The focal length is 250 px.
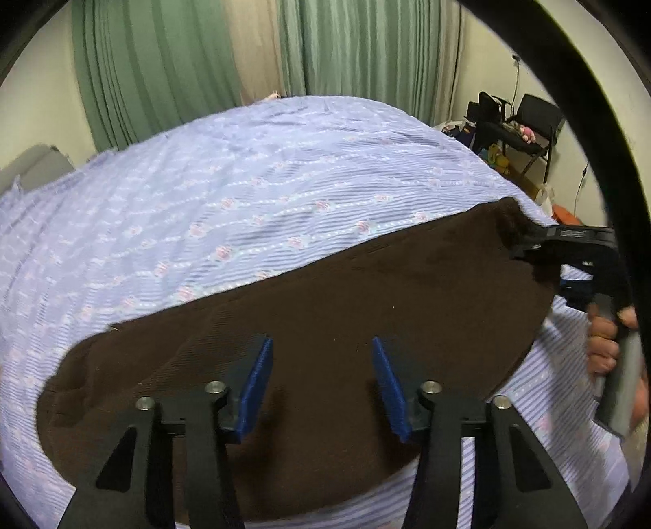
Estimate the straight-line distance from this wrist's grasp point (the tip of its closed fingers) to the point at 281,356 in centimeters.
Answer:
4.2

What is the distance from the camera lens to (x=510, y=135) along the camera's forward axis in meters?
1.174

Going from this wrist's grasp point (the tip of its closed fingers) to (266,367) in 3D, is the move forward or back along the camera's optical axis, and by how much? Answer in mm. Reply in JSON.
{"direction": "back", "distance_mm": 29}

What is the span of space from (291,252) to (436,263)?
13.5 centimetres

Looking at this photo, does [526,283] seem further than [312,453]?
Yes

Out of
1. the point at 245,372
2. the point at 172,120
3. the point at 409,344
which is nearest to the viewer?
the point at 245,372

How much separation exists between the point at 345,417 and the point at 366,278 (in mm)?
112

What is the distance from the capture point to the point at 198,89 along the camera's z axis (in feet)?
4.307

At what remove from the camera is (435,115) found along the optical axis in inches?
71.33

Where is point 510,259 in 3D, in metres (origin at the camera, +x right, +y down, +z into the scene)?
(0.207, -0.019, 0.219)

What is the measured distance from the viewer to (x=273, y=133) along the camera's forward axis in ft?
1.588

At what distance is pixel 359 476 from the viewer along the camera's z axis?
0.346ft

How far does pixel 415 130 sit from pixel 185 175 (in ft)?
1.677

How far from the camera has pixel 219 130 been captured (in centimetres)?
55.9

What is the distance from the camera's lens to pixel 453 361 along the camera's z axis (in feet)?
0.493

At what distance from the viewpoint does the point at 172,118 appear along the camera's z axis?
4.600ft

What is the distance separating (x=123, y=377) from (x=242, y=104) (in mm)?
1988

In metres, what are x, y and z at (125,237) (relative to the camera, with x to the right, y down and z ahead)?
(-0.264, -0.054, 0.260)

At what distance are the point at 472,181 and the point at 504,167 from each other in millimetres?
1937

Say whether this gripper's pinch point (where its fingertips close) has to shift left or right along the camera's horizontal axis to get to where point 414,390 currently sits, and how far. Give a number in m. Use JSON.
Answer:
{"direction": "right", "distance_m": 0.033}

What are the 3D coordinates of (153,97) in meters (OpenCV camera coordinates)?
(-1.287, -1.369, 1.206)

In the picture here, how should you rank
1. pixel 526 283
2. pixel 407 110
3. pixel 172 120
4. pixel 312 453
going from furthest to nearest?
pixel 407 110
pixel 172 120
pixel 526 283
pixel 312 453

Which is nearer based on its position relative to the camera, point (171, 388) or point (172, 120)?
point (171, 388)

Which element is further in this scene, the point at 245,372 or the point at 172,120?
the point at 172,120

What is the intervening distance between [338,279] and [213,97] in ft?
6.517

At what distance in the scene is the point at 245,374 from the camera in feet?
0.284

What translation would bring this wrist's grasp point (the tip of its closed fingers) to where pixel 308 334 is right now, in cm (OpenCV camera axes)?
(-0.9, 0.5, 4.2)
